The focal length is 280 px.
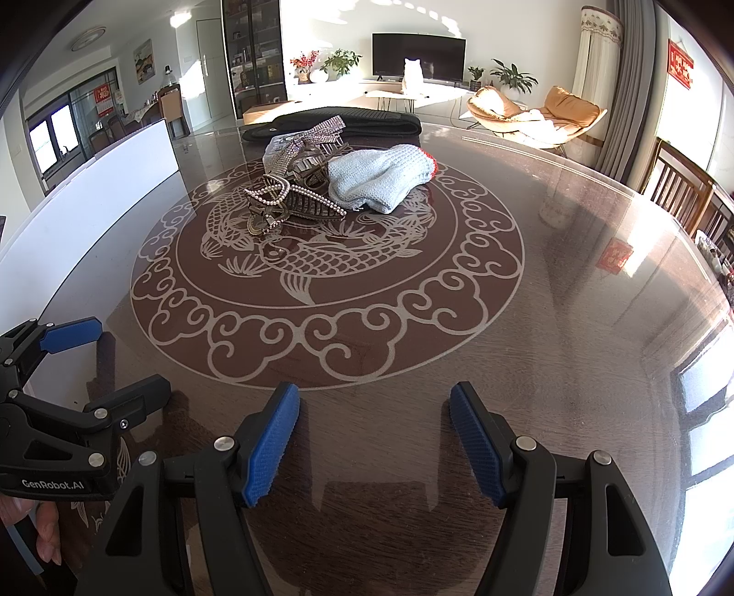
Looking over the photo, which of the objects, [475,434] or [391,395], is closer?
[475,434]

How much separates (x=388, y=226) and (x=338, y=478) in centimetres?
17.5

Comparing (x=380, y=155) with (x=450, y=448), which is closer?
(x=450, y=448)

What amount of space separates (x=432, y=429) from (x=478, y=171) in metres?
0.297

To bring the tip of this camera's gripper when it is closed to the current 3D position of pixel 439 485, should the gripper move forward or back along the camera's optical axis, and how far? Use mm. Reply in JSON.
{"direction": "back", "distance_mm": 29}

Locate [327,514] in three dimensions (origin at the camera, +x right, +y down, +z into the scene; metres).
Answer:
(-0.018, 0.081, 0.093)

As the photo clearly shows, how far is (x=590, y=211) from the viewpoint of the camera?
0.253m

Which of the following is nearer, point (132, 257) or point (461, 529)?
point (461, 529)

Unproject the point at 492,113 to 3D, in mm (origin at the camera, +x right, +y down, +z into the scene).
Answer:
(705, -1174, 1218)

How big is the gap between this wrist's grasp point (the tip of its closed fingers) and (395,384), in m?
0.011

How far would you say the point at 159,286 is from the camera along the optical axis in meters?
0.176

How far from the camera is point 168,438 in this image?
0.353ft

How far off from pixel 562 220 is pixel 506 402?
21.9 cm

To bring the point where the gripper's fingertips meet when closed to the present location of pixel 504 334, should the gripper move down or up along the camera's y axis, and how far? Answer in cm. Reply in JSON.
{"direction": "up", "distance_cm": 2.5}

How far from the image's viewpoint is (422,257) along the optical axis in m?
0.186

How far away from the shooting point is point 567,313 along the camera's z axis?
6.11 inches

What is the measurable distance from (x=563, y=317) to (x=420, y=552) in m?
0.157

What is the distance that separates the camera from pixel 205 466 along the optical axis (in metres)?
0.061

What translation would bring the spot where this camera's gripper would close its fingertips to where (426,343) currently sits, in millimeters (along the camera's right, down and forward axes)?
(27, -22, 15)

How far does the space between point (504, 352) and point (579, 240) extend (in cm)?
17.2

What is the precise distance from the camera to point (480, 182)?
26.6 centimetres

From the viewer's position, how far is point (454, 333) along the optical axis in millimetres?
148

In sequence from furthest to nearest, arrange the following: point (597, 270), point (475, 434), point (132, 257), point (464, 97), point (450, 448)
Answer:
point (464, 97)
point (132, 257)
point (597, 270)
point (450, 448)
point (475, 434)

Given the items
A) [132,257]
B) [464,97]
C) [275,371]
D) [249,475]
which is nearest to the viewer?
[249,475]

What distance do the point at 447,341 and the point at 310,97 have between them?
316.3cm

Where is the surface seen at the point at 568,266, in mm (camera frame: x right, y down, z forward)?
(158, -39, 184)

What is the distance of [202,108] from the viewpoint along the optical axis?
115.12 inches
